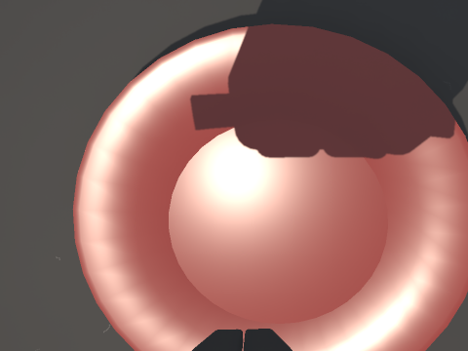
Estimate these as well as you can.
Operator: the 3d offset from hand to the plate seen at (279,197) in hand frame
Robot: 0.010 metres right, 0.001 metres up, 0.105 metres forward
Operator: Needed: the hand-frame displacement taking the fingertips to the surface at (211,146).
[A] 0.022 metres left, 0.027 metres down, 0.107 metres forward
[B] 0.022 metres left, 0.027 metres up, 0.107 metres forward
[C] 0.022 metres right, 0.027 metres down, 0.107 metres forward
[D] 0.022 metres right, 0.027 metres up, 0.107 metres forward
Robot: B
Operator: Are you pointing at the surface at (90,105) closely enough that the miss is under 0.05 metres?
[A] No
[B] Yes
Robot: A
Operator: how far forward must the claw go to be level with the surface at (118,133)
[A] 0.097 metres
[B] 0.206 metres
[C] 0.141 metres
Robot: A
Operator: Which way is the surface at (118,133) from the gripper, left or right?
[A] left
[B] right
Robot: A
